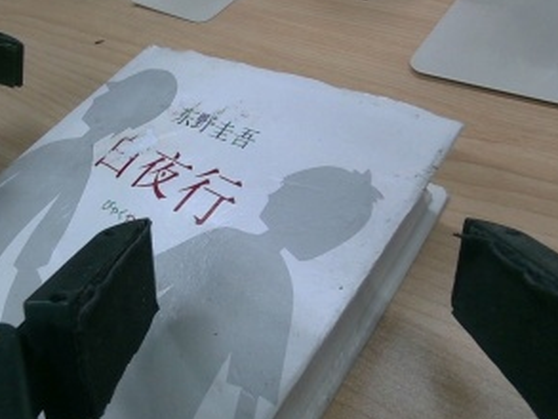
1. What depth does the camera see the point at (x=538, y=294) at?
6.9 cm
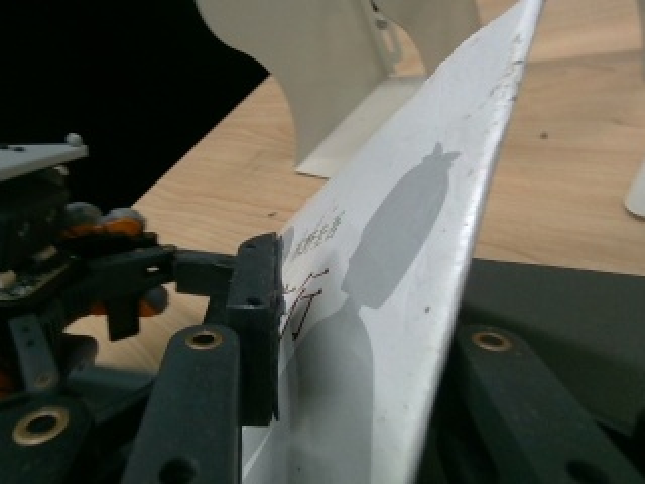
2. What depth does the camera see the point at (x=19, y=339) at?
14.5 cm
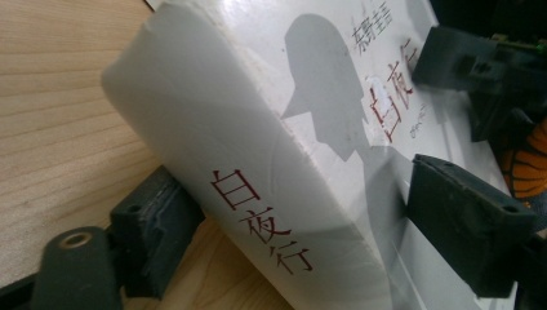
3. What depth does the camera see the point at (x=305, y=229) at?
7.2 cm
